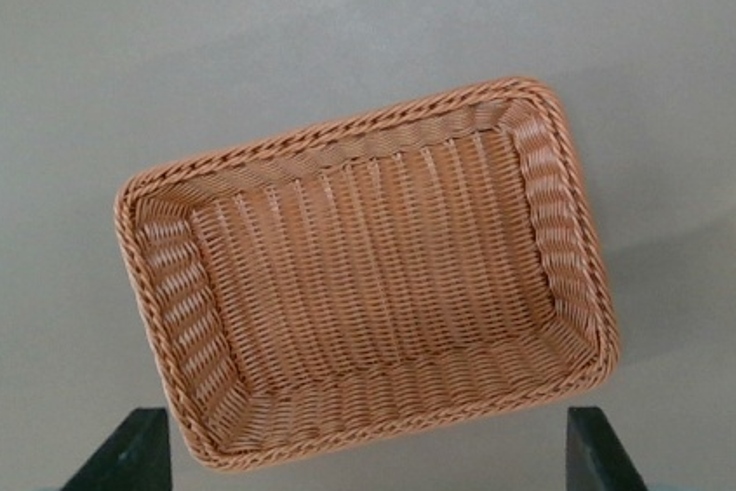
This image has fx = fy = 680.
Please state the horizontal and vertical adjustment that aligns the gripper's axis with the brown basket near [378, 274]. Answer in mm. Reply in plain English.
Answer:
It's 19 mm to the left and 61 mm down.
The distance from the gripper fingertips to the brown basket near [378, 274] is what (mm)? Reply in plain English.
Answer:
The gap is 397 mm.
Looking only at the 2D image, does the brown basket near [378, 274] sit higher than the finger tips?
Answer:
Yes.
